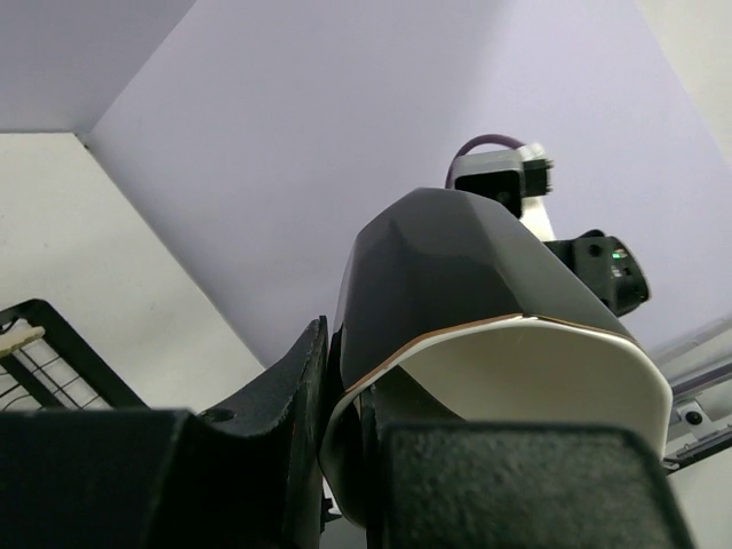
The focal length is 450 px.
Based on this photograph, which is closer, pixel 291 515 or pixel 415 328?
pixel 291 515

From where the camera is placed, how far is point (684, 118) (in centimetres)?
67.8

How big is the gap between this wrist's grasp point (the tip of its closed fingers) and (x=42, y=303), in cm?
56.4

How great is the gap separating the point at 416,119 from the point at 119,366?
61.1 cm

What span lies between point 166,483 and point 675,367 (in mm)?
972

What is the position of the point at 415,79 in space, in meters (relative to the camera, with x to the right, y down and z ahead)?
(0.085, -0.327, 0.737)

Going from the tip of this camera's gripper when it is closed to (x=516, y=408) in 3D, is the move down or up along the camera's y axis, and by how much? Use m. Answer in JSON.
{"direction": "down", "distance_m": 0.026}

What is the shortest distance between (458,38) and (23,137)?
0.74 metres

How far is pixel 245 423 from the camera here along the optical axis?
69 millimetres

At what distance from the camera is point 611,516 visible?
0.03 meters

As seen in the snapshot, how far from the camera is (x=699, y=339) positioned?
0.78 meters

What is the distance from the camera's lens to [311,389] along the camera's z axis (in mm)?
91

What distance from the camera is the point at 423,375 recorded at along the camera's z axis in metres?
0.15

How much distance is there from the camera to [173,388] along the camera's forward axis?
0.72m

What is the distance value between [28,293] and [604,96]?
89.5 cm

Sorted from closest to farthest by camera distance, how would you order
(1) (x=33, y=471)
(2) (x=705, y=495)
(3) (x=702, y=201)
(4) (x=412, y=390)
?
(1) (x=33, y=471) → (4) (x=412, y=390) → (3) (x=702, y=201) → (2) (x=705, y=495)

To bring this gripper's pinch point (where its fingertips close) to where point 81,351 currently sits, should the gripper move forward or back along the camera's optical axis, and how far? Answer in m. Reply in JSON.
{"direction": "forward", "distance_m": 0.419}

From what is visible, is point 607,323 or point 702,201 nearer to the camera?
point 607,323

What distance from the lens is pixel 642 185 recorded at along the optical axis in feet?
2.35

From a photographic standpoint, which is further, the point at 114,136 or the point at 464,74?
the point at 114,136

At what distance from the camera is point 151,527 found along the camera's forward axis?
2.8cm

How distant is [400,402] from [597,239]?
0.21m

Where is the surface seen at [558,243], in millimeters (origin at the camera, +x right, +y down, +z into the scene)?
(115, -20, 265)

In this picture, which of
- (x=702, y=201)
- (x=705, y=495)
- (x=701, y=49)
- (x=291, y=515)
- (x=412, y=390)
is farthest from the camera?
(x=705, y=495)

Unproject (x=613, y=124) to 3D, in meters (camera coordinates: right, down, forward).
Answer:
(0.393, -0.241, 0.699)

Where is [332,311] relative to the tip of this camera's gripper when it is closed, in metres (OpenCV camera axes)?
(-0.058, 0.051, 0.749)

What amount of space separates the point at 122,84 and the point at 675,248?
1.02m
